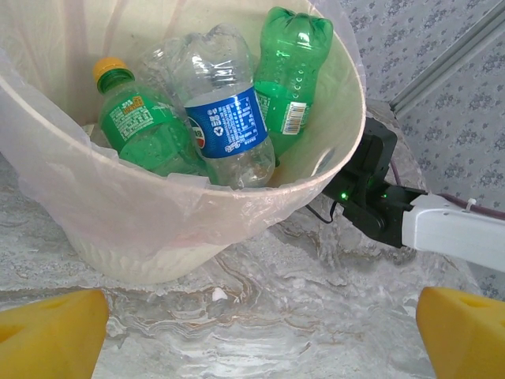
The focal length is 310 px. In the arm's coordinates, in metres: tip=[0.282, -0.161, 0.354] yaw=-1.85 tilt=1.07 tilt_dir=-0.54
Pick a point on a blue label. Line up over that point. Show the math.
Blue label: at (229, 125)
Going straight down, the gripper lands at: (137, 365)
Offset right in the picture ≈ 0.008 m
Offset up in the picture ≈ 0.140 m
Picture right, in the arm's axes = (cos(yaw), sin(yaw)) = (cos(-1.85), sin(-1.85)) = (-0.276, -0.961)
Picture up, in the arm's axes = (-sin(yaw), cos(yaw)) = (0.961, -0.276)
Move = offset right · picture right + offset up · picture up = 0.008 · (-0.276, -0.961) + 0.140 · (0.961, -0.276) = (0.132, -0.046) m
Target = tip + move = (0.282, -0.161) + (0.132, -0.046) = (0.414, -0.207) m
Length of the move = √(0.132² + (-0.046)²) = 0.140 m
Lined up to begin with (within 0.02 m)? 0.140 ≥ 0.02, so no
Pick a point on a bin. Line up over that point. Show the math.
Bin: at (143, 227)
Going straight down, the gripper lands at: (137, 365)
Offset right in the picture ≈ -0.036 m
Offset up in the picture ≈ 0.045 m
Picture right, in the arm's axes = (cos(yaw), sin(yaw)) = (cos(-1.85), sin(-1.85)) = (-0.276, -0.961)
Picture up, in the arm's axes = (-sin(yaw), cos(yaw)) = (0.961, -0.276)
Move = offset right · picture right + offset up · picture up = -0.036 · (-0.276, -0.961) + 0.045 · (0.961, -0.276) = (0.053, 0.022) m
Target = tip + move = (0.282, -0.161) + (0.053, 0.022) = (0.335, -0.139) m
Length of the move = √(0.053² + 0.022²) = 0.057 m
Lined up to begin with (within 0.02 m)? 0.057 ≥ 0.02, so no
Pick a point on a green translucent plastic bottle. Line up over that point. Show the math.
Green translucent plastic bottle: at (295, 39)
Going straight down, the gripper lands at: (137, 365)
Offset right in the picture ≈ 0.047 m
Offset up in the picture ≈ 0.221 m
Picture right, in the arm's axes = (cos(yaw), sin(yaw)) = (cos(-1.85), sin(-1.85)) = (-0.276, -0.961)
Picture up, in the arm's axes = (-sin(yaw), cos(yaw)) = (0.961, -0.276)
Move = offset right · picture right + offset up · picture up = 0.047 · (-0.276, -0.961) + 0.221 · (0.961, -0.276) = (0.199, -0.106) m
Target = tip + move = (0.282, -0.161) + (0.199, -0.106) = (0.481, -0.267) m
Length of the move = √(0.199² + (-0.106)²) = 0.225 m
Lined up to begin with (within 0.02 m)? 0.225 ≥ 0.02, so no
